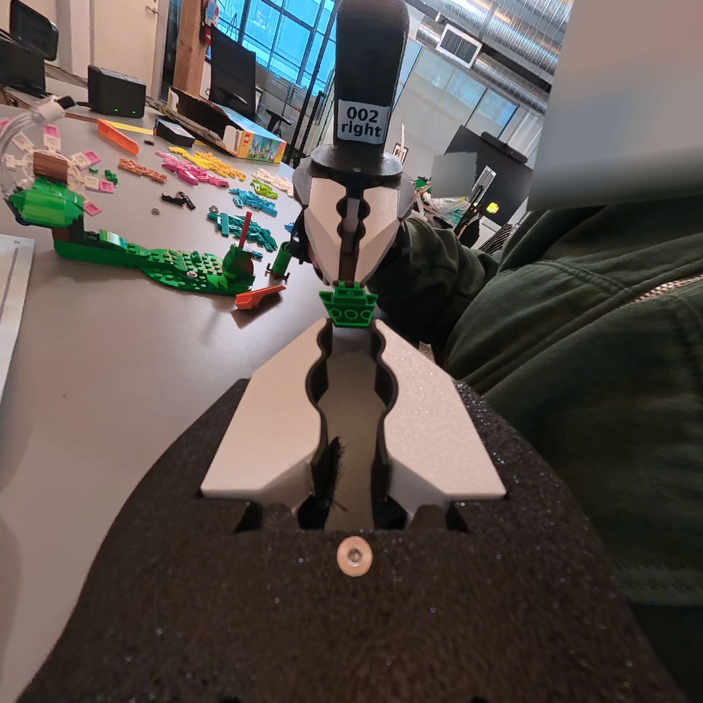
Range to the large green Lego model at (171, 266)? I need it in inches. About 9.8 inches
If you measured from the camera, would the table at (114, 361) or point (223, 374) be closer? The table at (114, 361)
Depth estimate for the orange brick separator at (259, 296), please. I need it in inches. About 10.5 inches
